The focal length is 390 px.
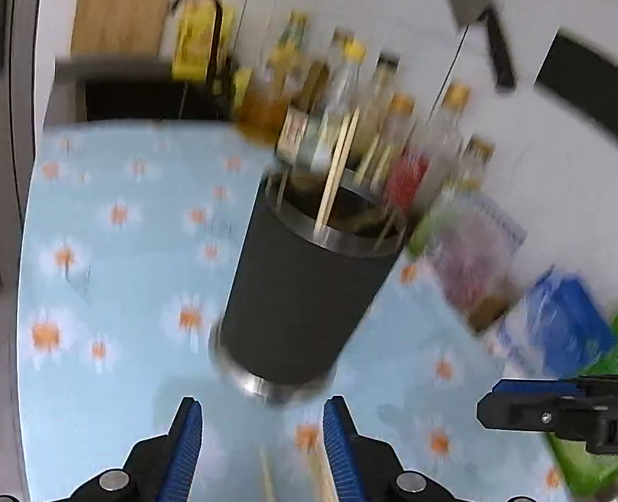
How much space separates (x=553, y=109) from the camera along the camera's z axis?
391 millimetres

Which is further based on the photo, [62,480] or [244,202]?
[244,202]

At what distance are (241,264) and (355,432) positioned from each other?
19.2 centimetres

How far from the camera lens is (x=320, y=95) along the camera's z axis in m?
0.557

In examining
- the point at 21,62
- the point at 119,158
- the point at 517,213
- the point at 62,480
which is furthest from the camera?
the point at 21,62

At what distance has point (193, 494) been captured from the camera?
0.222 metres

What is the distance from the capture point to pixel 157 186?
510 millimetres

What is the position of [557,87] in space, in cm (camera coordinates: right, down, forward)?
(30.4, -21.0, 37.5)

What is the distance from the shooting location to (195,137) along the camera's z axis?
0.678 metres

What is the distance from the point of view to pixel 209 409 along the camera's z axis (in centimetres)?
28.0

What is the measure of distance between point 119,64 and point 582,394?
1176 millimetres

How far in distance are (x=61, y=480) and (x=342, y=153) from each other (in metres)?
0.315

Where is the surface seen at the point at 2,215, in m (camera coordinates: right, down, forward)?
(-1.023, -0.168, 1.022)

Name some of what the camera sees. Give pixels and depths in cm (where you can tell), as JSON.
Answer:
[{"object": "cleaver", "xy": [472, 2]}, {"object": "table", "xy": [111, 267], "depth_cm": 36.5}]

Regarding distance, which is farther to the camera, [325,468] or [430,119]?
[430,119]

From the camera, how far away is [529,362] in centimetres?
36.5

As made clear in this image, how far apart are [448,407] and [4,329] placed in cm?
145.9

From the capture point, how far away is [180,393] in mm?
283
